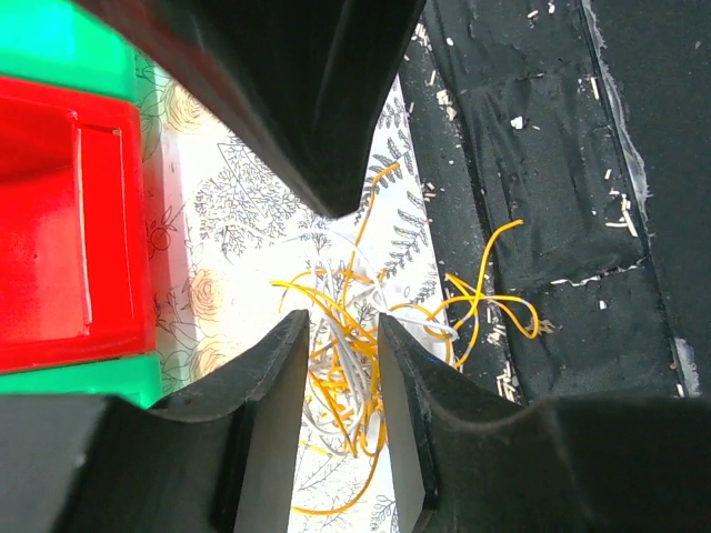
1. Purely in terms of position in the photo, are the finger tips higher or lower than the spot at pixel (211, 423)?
Higher
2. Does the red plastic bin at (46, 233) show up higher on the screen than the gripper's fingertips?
Yes
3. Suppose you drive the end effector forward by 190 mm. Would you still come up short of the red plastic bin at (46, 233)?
No
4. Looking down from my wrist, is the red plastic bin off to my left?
Yes
